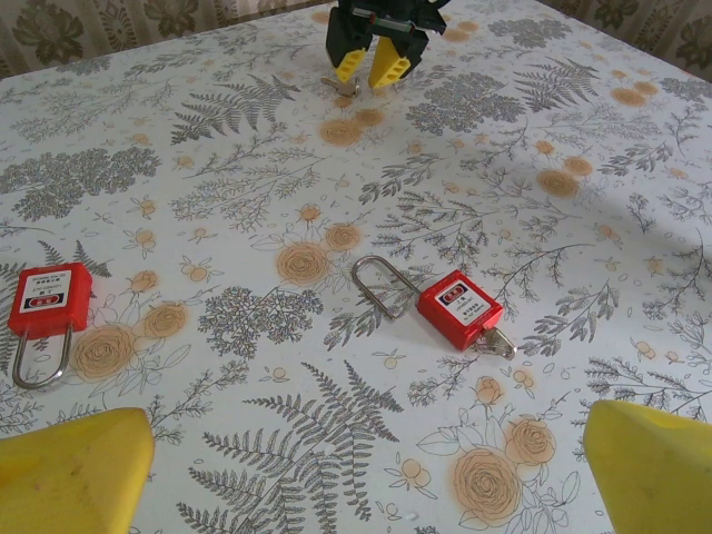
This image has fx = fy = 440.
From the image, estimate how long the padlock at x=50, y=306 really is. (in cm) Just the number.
8
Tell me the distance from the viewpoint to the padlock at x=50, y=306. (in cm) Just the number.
28
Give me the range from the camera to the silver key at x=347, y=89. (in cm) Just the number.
49
